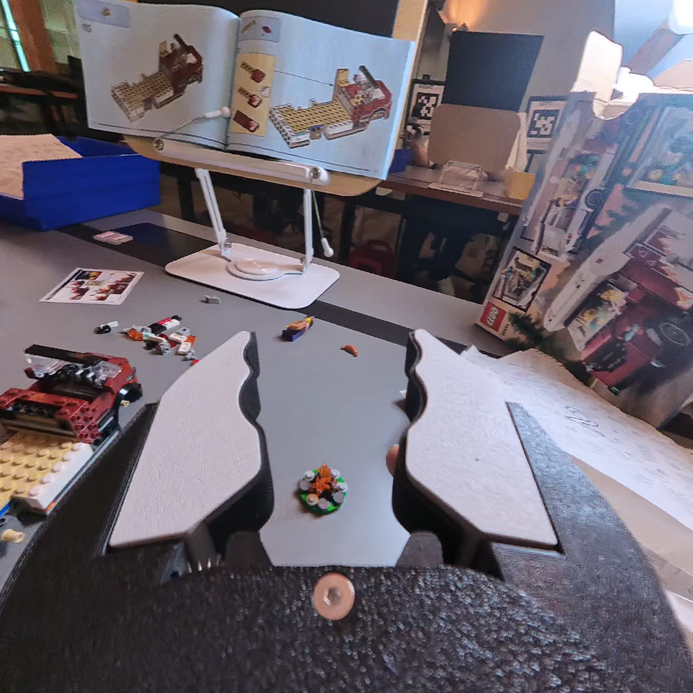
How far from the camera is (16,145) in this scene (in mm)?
616

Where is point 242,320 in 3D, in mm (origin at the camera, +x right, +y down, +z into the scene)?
(-125, -30, 406)

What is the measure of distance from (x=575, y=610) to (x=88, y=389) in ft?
0.949

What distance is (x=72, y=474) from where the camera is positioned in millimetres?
205

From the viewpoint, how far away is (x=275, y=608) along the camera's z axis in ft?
0.153

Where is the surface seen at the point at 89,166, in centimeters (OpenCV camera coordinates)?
(-43.7, -30.4, 57.2)

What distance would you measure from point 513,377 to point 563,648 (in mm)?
325

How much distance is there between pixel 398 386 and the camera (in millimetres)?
345

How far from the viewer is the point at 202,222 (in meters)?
1.923

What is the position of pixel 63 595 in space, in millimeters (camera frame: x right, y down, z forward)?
(-44, 39, 50)

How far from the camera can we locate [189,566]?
0.201ft

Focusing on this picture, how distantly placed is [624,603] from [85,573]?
8.5 centimetres

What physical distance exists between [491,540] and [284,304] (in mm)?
410

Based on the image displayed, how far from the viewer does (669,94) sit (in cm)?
29.2

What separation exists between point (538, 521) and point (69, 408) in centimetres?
25.8

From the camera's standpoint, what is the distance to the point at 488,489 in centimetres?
6.9

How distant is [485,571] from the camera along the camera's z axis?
0.201 feet

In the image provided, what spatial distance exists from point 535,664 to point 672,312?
38.1 cm
